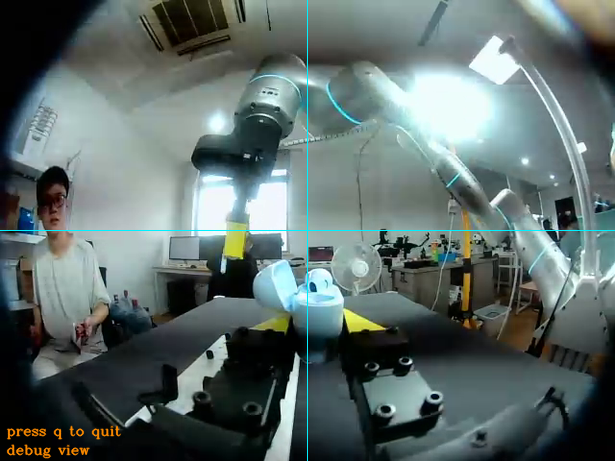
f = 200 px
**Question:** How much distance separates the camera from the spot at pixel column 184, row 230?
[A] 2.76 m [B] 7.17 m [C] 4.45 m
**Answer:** [A]

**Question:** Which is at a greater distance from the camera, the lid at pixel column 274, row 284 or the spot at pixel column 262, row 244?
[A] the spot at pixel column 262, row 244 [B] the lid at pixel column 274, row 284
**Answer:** [A]

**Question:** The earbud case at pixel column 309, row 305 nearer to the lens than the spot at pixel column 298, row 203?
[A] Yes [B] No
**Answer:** [A]

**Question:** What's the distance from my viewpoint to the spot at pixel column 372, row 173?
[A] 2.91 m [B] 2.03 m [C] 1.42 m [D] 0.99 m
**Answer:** [A]

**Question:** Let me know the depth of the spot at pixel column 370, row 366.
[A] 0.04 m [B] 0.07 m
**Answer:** [B]

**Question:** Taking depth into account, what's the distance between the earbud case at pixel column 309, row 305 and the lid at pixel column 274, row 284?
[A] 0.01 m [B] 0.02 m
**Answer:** [B]

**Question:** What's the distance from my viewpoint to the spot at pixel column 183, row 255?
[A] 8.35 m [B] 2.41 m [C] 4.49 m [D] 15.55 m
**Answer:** [B]

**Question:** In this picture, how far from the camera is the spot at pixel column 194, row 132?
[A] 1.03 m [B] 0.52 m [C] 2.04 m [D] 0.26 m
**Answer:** [C]

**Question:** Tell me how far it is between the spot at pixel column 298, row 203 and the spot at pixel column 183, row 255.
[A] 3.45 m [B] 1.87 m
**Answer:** [B]

